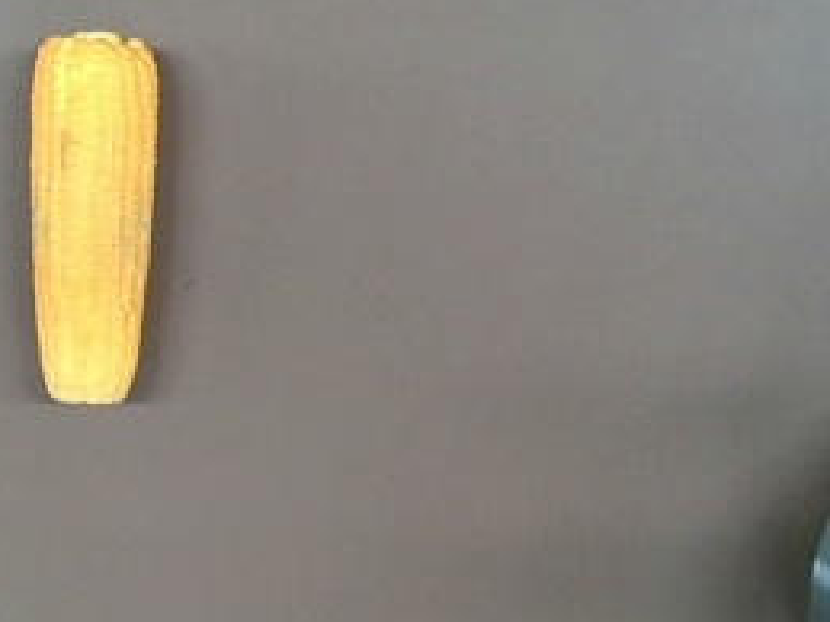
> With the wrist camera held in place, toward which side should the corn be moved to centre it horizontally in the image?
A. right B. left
A.
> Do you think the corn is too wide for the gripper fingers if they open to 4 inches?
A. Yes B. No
B.
